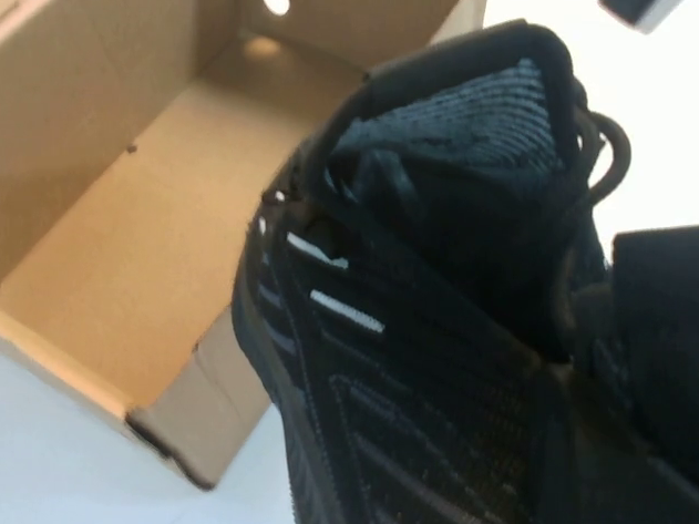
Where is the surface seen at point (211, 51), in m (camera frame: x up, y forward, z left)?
(0.166, 0.538, 0.109)

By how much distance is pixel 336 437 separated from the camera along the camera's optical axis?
15.6 cm

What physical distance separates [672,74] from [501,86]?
0.37 metres

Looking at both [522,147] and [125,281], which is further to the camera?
[125,281]

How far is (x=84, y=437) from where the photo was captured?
0.40 m

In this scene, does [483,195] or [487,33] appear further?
[483,195]

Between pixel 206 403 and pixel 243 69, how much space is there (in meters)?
0.31

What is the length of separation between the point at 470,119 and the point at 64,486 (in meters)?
0.32

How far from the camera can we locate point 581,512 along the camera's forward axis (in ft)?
0.22

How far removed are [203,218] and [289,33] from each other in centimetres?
17.3

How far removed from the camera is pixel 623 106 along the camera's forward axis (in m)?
0.49

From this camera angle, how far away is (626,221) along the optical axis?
43.7cm

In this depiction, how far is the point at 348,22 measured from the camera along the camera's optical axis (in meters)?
0.49

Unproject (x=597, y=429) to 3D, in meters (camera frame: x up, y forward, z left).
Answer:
(-0.021, 0.086, -0.032)

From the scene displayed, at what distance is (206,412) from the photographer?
12.59 inches

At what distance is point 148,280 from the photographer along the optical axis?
1.460ft

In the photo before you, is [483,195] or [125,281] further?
[125,281]

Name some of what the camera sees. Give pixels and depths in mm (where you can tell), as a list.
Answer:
- empty box floor (131, 239): 463 mm
- shoe (440, 274)
